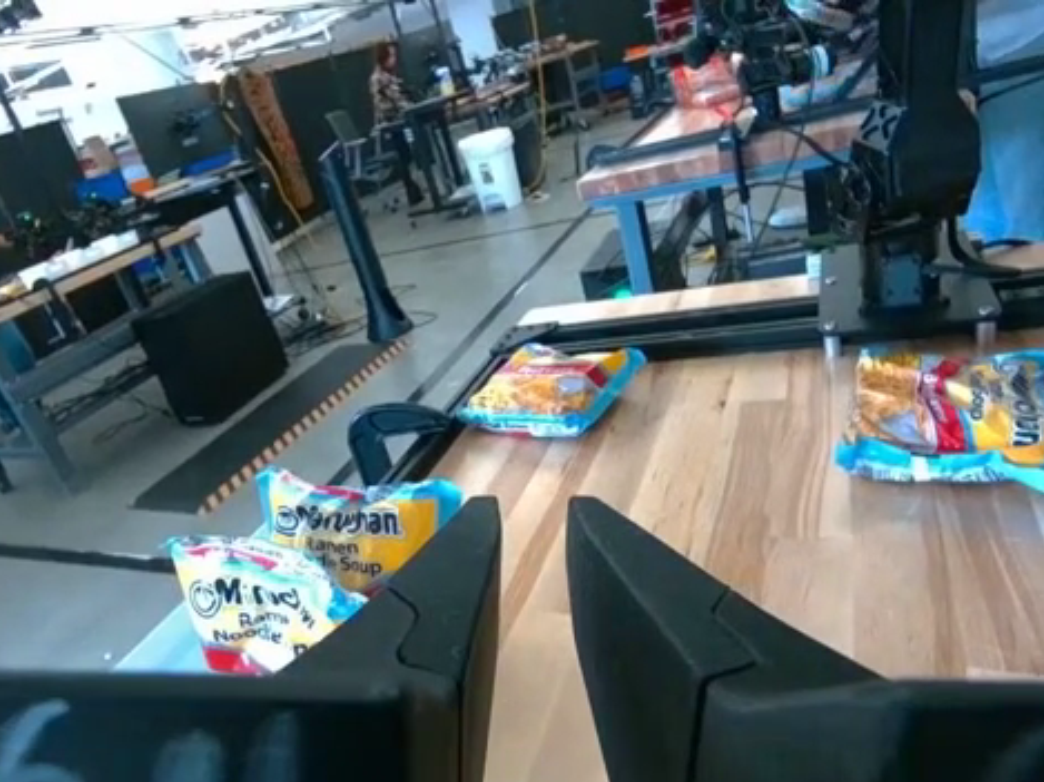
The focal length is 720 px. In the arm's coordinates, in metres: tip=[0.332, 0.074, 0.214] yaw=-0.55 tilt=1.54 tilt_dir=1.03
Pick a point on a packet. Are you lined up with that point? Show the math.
Packet: pixel (951, 415)
Where the gripper would land, going straight down: below the picture
Offset right in the picture: about 0.232 m
Offset up in the picture: about 0.297 m
Picture right, in the arm's axes = (cos(yaw), sin(yaw)) = (cos(-0.55), sin(-0.55)) = (0.853, -0.523)
Picture up, in the arm's axes = (-sin(yaw), cos(yaw)) = (0.523, 0.853)
Move = offset right * picture right + offset up * picture up = 0.232 * (0.853, -0.523) + 0.297 * (0.523, 0.853) = (0.353, 0.132) m
New position = tip + move = (0.332, 0.074) + (0.353, 0.132) = (0.685, 0.206) m
Distance to move = sqrt(0.353^2 + 0.132^2) = 0.377 m
Lined up (within 0.02 m)? 0.377 >= 0.02, so no
